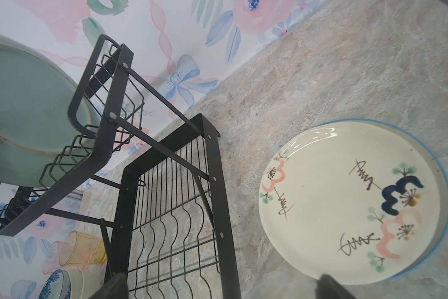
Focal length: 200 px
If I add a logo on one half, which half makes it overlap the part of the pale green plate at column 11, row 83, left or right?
left
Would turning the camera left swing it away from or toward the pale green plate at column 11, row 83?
toward
